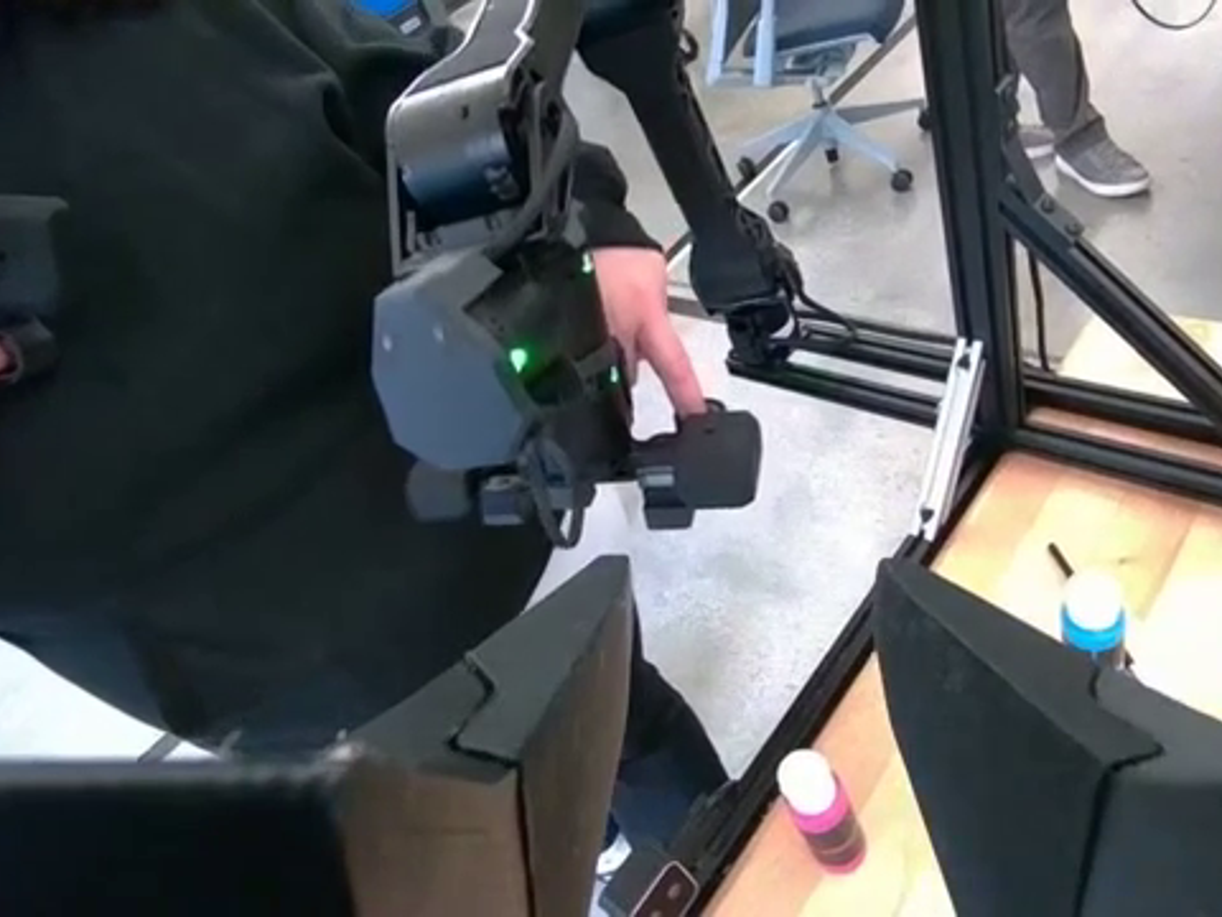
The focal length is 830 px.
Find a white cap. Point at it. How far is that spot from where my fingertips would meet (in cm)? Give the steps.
Where the fingertips would meet: pixel (763, 592), depth ≈ 10.9 cm
White cap: pixel (803, 767), depth ≈ 43.3 cm
Forward = object depth - fingertip depth = 43.3 - 10.9 = 32.4 cm
Right of the fingertips ≈ 5.2 cm
Down from the fingertips ≈ 14.8 cm
Total distance = √(forward² + right² + down²) = √(32.4² + 5.2² + 14.8²) = 36.0 cm
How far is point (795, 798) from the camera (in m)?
0.430
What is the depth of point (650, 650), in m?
1.674
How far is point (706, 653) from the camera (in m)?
1.623
